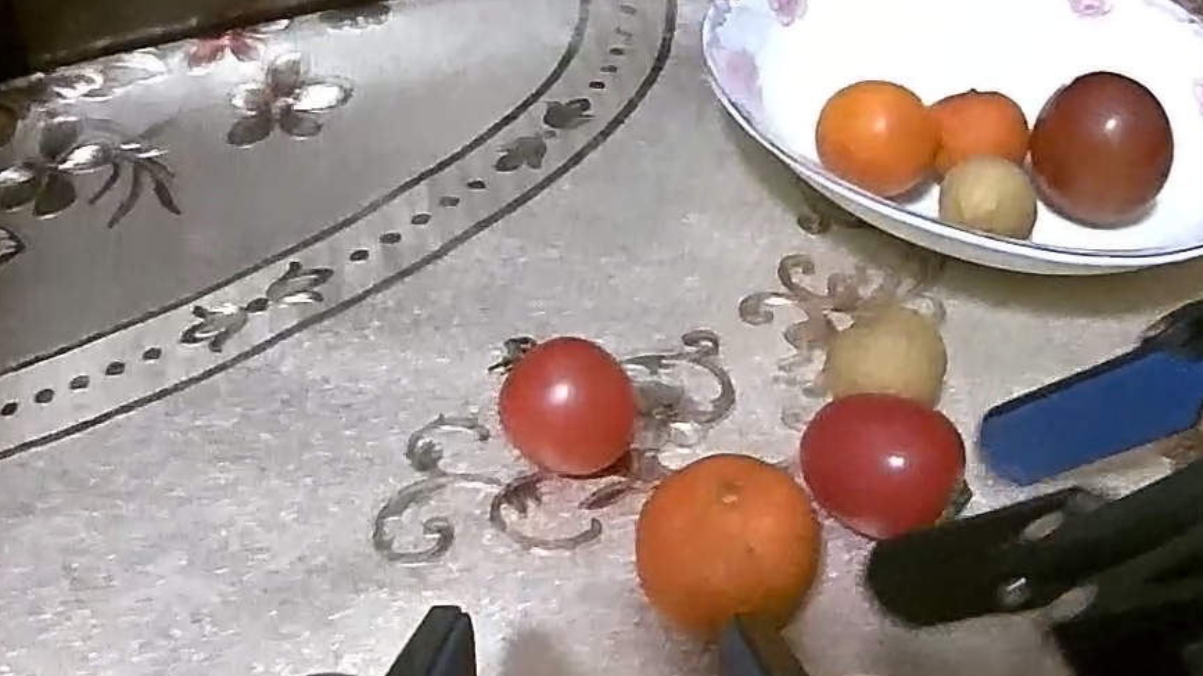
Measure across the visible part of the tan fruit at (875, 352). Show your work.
Real span: about 2.7 cm
Edges: (826, 350), (947, 356)
Apparent span = sqrt((947 - 826)^2 + (356 - 350)^2) = 121 px
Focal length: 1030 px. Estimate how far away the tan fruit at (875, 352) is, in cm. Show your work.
Distance from the camera = focal length * real span / apparent span = 1030 * 2.7 / 121 = 23.0 cm
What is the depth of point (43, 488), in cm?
21.8
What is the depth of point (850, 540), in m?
0.208
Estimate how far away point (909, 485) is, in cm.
19.5
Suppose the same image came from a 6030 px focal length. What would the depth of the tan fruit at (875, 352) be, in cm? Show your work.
Distance from the camera = focal length * real span / apparent span = 6030 * 2.7 / 121 = 134.6 cm
